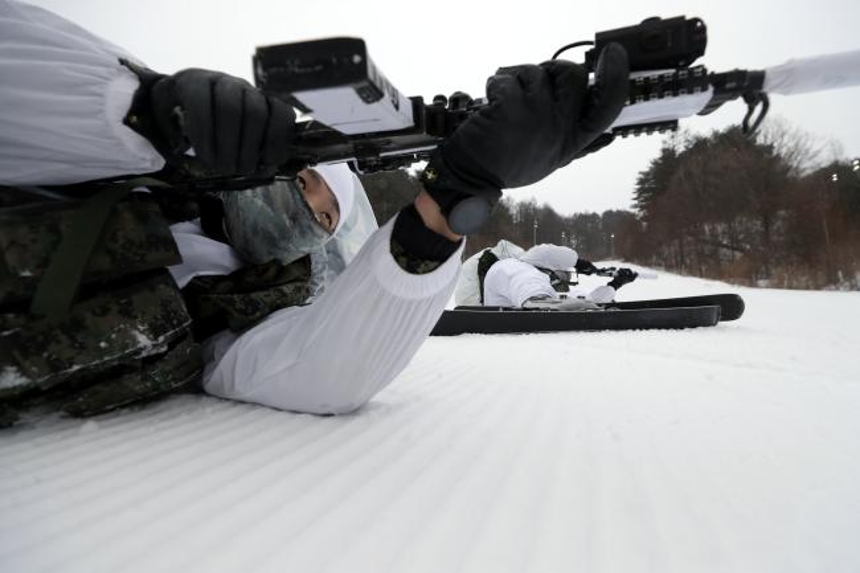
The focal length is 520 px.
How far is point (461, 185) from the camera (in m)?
0.51
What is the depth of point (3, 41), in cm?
54.6
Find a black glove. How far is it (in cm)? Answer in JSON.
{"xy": [523, 134], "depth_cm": 48.8}
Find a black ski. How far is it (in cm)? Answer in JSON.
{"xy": [723, 302], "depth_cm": 178.8}
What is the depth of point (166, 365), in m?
0.62
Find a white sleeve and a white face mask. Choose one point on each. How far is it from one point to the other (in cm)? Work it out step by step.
White sleeve: at (336, 336), depth ≈ 59.6 cm
White face mask: at (271, 222), depth ≈ 77.9 cm
Offset across the image ≈ 20.2 cm
Depth offset = 77.9 − 59.6 = 18.3 cm
Straight-line distance = √(offset across the image² + depth offset²) = √(20.2² + 18.3²) = 27.3 cm
